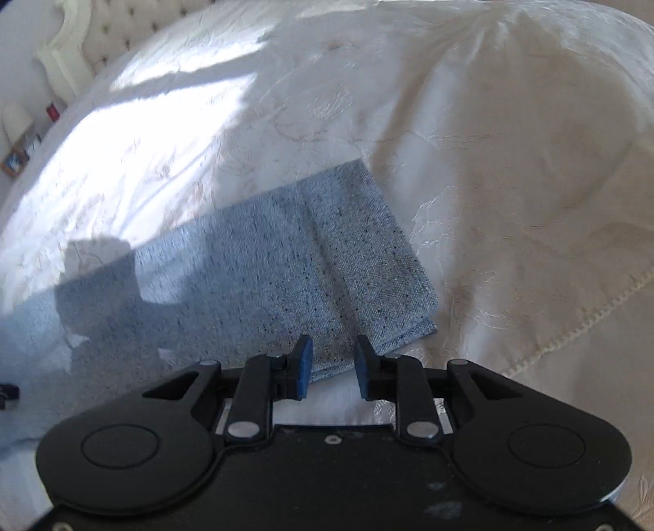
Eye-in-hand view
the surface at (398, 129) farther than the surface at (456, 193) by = 1.7 inches.
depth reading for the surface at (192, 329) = 7.9 inches.
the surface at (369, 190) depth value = 8.9 inches.
